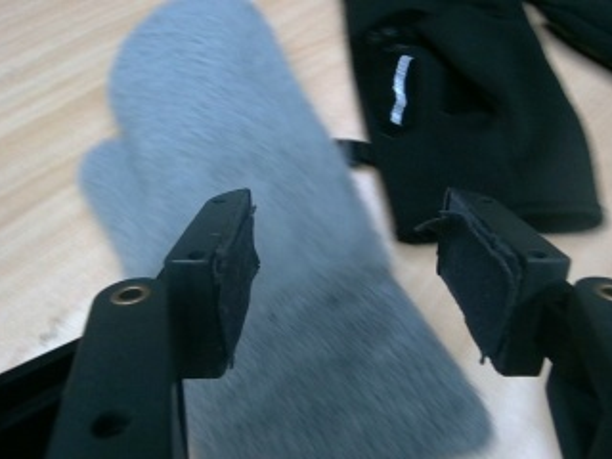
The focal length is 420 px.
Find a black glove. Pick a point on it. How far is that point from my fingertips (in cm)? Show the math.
Where the fingertips would meet: at (358, 237), depth ~ 11.2 cm
Black glove: at (475, 127), depth ~ 17.5 cm
Ahead = object depth - fingertip depth = 17.5 - 11.2 = 6.3 cm
Right of the fingertips ~ 5.5 cm
Down from the fingertips ~ -4.5 cm
Total distance = sqrt(ahead**2 + right**2 + down**2) = sqrt(6.3**2 + 5.5**2 + (-4.5)**2) = 9.5 cm
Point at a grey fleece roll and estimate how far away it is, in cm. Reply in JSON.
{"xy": [345, 387], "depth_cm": 13.2}
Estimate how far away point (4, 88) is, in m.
0.208
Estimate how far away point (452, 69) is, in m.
0.189
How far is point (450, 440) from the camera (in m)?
0.131
